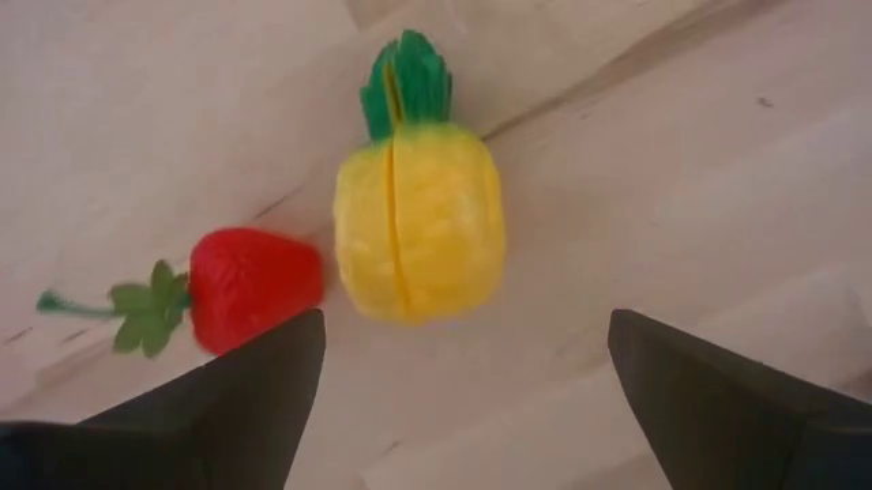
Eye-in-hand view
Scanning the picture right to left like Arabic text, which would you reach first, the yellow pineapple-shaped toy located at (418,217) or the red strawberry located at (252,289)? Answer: The yellow pineapple-shaped toy
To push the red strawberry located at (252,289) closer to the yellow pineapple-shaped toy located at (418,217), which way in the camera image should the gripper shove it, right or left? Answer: Right
